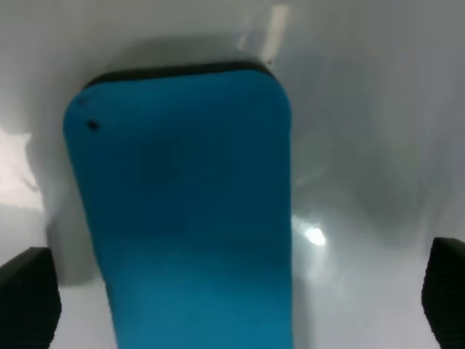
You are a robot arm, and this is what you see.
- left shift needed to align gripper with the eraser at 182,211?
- Yes
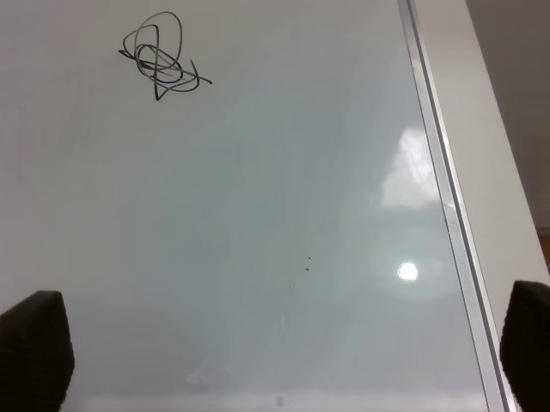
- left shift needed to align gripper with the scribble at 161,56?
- Yes
